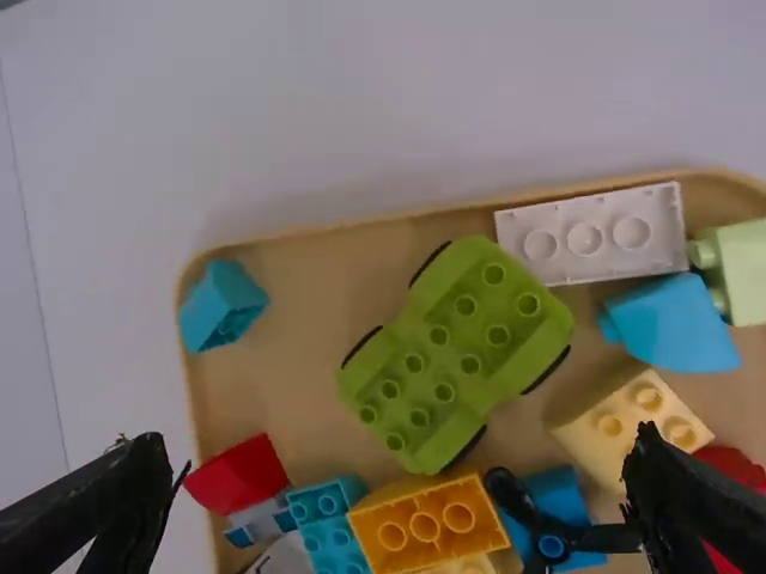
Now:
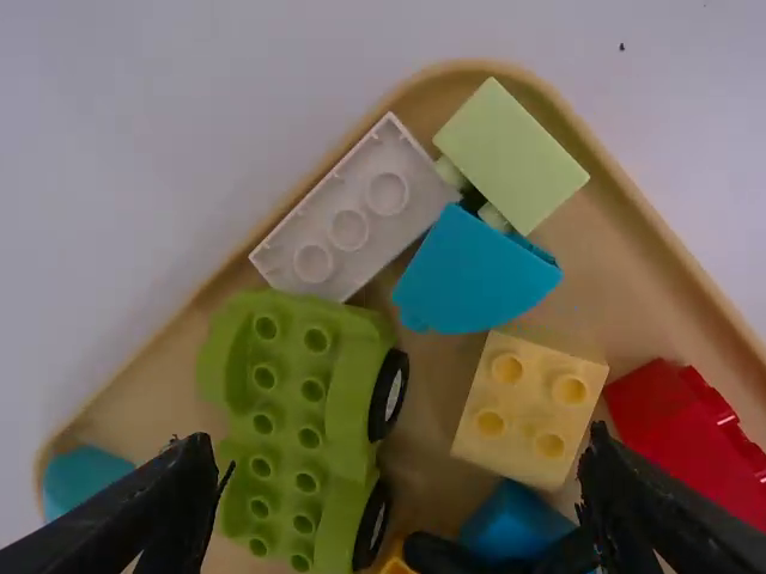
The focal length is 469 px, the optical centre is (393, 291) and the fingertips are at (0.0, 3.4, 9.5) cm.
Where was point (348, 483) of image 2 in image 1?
[469, 411]
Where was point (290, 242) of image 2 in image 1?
[531, 220]
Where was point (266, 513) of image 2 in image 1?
[393, 396]
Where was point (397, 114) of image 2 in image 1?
[681, 187]
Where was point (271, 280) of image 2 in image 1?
[499, 237]
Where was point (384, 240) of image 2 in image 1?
[608, 263]
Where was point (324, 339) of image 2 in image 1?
[535, 308]
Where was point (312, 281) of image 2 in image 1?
[530, 256]
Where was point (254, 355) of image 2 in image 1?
[468, 287]
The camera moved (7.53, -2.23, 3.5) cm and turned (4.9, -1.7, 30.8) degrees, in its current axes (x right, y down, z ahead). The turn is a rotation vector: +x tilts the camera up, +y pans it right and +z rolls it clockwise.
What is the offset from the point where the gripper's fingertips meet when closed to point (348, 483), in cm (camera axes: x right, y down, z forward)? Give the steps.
In image 1: (469, 411)
Lens distortion: small
With the camera's turn undone = (469, 411) rotated by (-4.9, 1.7, -30.8) degrees = (548, 392)
Parallax in x = 548 − 348 = 200 px
Pixels from centre = 548 − 393 = 155 px
Depth = (focal length × move right − pixels from centre × move ahead) / parallax = (469 × 7.53 − 155 × 3.5) / 200 = (3531.57 − 542.5) / 200 = 2989.07 / 200 = 14.9 cm
Right of the camera = (x − centre x) × depth / focal length = (348 − 393) × 14.9 / 469 = -1.4 cm
Down from the camera = (y − centre y) × depth / focal length = (483 − 291) × 14.9 / 469 = 6.1 cm
Offset = (right, down, depth) − fingertips = (-1.4, 6.1, 14.9) − (0.0, 3.4, 9.5) = (-1.4, 2.7, 5.4) cm
If I closed now, would that point be between the fingertips? no
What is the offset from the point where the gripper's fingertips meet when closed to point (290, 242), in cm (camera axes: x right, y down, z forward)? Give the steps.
In image 1: (531, 220)
Lens distortion: small
With the camera's turn undone = (531, 220) rotated by (-4.9, 1.7, -30.8) degrees = (498, 195)
Parallax in x = 498 − 290 = 208 px
Pixels from centre = 498 − 393 = 105 px
Depth = (focal length × move right − pixels from centre × move ahead) / parallax = (469 × 7.53 − 105 × 3.5) / 208 = (3531.57 − 367.5) / 208 = 3164.07 / 208 = 15.2 cm
Right of the camera = (x − centre x) × depth / focal length = (290 − 393) × 15.2 / 469 = -3.3 cm
Down from the camera = (y − centre y) × depth / focal length = (242 − 291) × 15.2 / 469 = -1.6 cm
Offset = (right, down, depth) − fingertips = (-3.3, -1.6, 15.2) − (0.0, 3.4, 9.5) = (-3.3, -5.0, 5.7) cm
If I closed now, would that point be between the fingertips? no
